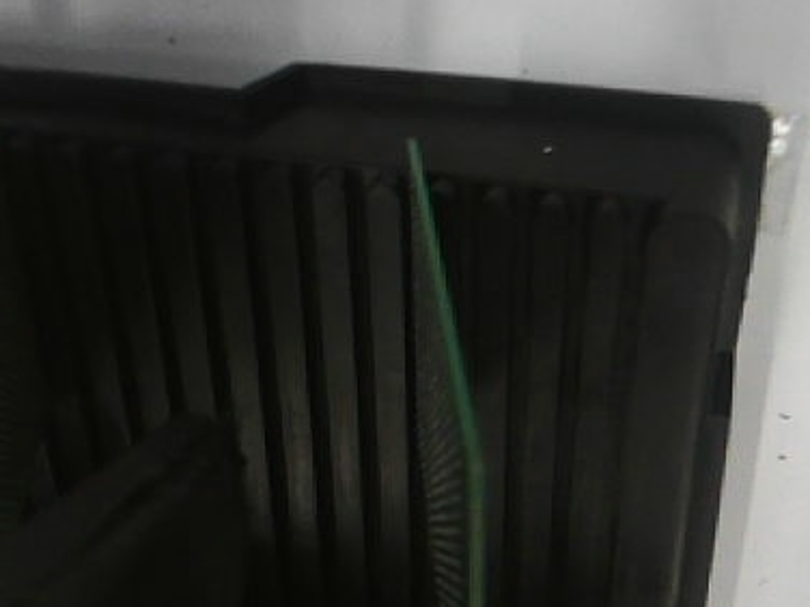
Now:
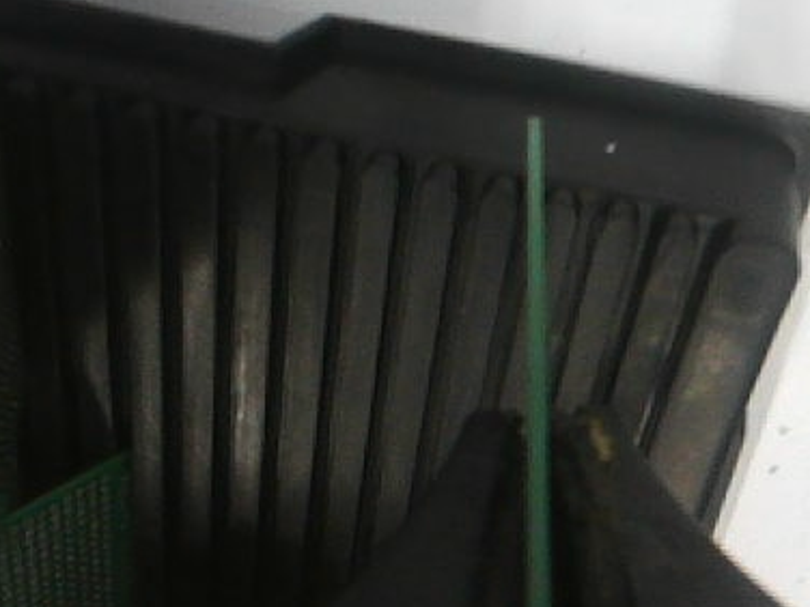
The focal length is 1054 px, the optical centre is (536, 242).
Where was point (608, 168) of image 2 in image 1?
[544, 167]
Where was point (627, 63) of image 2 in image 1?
[568, 75]
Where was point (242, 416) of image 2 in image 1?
[245, 430]
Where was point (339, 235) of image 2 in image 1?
[305, 252]
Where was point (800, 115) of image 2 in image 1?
[734, 107]
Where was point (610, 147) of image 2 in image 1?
[547, 149]
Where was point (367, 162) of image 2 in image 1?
[320, 180]
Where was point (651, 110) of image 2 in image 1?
[595, 116]
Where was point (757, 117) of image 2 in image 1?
[694, 112]
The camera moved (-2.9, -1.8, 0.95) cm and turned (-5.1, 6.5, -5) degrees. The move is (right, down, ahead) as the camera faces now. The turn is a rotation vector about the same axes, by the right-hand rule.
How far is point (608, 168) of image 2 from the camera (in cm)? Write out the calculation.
Match in image 1: (544, 167)
Lens distortion: small
With the camera's turn undone = (544, 167) rotated by (5.1, -6.5, 5) degrees = (434, 67)
Shift in x = 434 − 608 = -174 px
Pixels from centre = 434 − 536 = -102 px
Depth = (focal length × move right − pixels from centre × move ahead) ÷ shift = (1054 × (-2.9) − (-102) × 0.95) ÷ (-174) = (-3056.6 − (-96.9)) ÷ (-174) = -2959.7 ÷ (-174) = 17.0 cm
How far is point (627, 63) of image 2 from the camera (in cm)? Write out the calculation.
Match in image 1: (568, 75)
Lens distortion: small
With the camera's turn undone = (568, 75) rotated by (5.1, -6.5, 5) degrees = (467, -25)
Shift in x = 467 − 627 = -160 px
Pixels from centre = 467 − 536 = -69 px
Depth = (focal length × move right − pixels from centre × move ahead) ÷ shift = (1054 × (-2.9) − (-69) × 0.95) ÷ (-160) = (-3056.6 − (-65.55)) ÷ (-160) = -2991.05 ÷ (-160) = 18.7 cm
